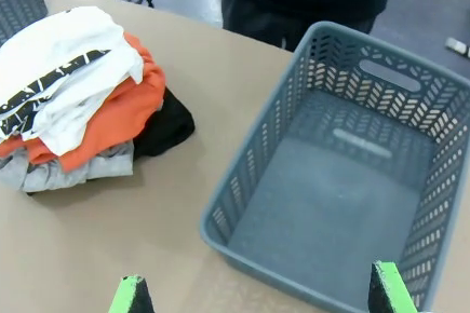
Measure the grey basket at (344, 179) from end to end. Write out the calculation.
Physical span ≈ 22.1 cm
Endpoints: (253, 130), (454, 219)
Span in pixels = √((454 − 253)² + (219 − 130)²) = 220 px
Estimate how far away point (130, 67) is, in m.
0.39
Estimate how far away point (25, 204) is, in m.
0.47
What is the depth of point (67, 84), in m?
0.36
